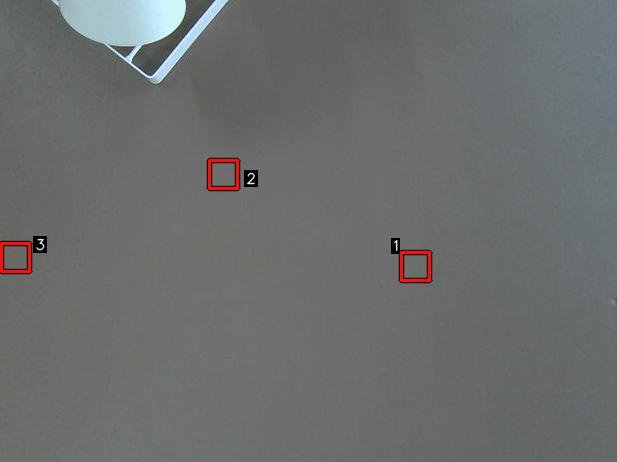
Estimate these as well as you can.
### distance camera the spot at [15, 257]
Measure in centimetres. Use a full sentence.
As far as I can tell, the spot at [15, 257] is 38 centimeters from the camera.

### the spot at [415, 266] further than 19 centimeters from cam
yep

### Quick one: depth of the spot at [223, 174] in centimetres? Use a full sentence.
From where the picture was taken, the spot at [223, 174] is about 38 centimeters away.

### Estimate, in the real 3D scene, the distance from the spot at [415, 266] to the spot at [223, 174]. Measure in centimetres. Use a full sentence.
Measured in 3D, the distance from the spot at [415, 266] to the spot at [223, 174] is 17 centimeters.

